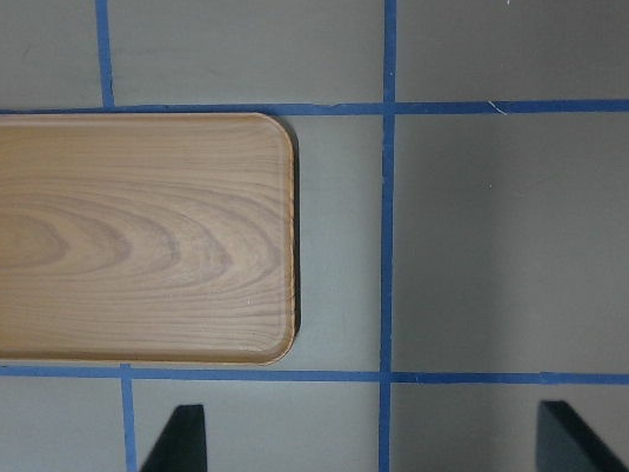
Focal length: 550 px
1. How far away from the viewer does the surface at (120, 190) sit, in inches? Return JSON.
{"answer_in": 19.1}
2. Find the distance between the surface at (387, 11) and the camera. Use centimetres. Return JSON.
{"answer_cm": 44.3}
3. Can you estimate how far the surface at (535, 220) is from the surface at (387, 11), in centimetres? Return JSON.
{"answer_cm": 21.7}
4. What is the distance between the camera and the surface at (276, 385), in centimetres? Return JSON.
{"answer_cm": 50.9}
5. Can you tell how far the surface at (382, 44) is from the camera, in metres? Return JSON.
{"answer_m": 0.448}
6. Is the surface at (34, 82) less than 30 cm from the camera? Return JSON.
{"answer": false}
